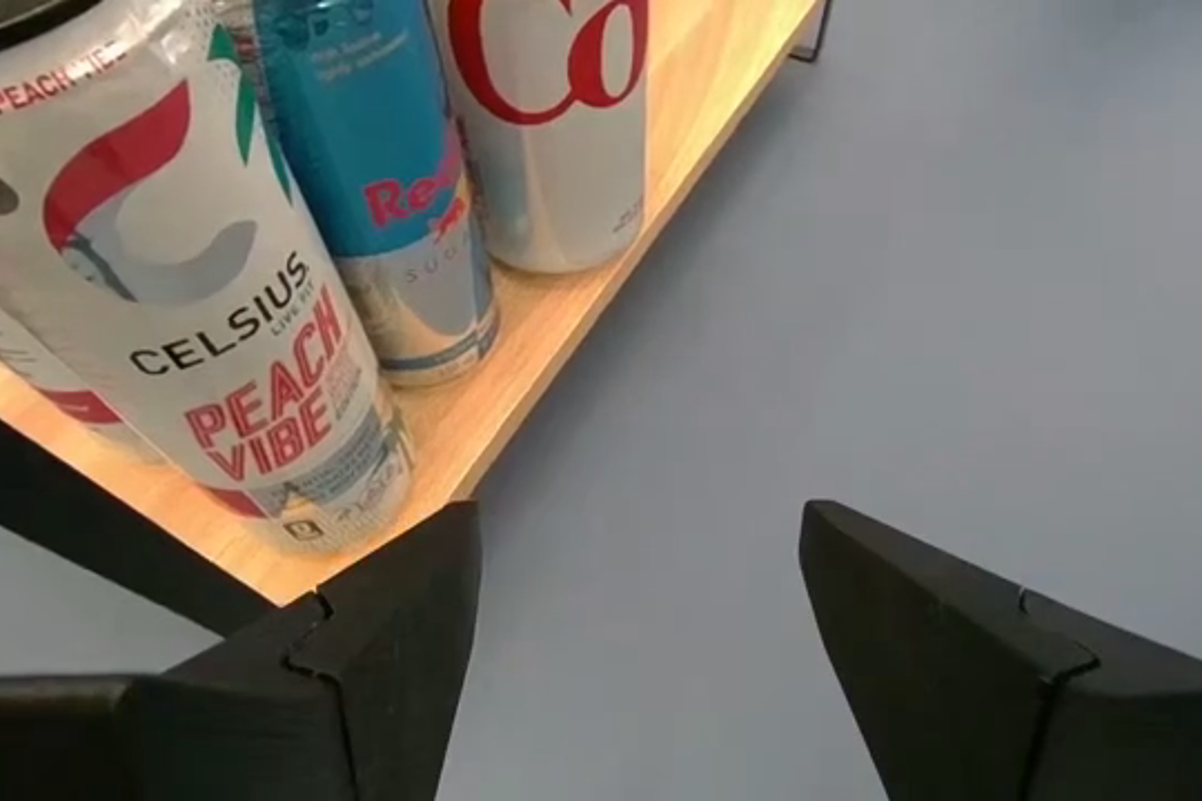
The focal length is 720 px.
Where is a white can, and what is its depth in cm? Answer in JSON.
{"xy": [65, 152], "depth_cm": 9.6}
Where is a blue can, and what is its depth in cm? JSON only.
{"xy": [372, 147], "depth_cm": 16.2}
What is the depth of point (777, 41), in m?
0.339
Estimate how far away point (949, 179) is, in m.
0.343
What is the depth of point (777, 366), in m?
0.292
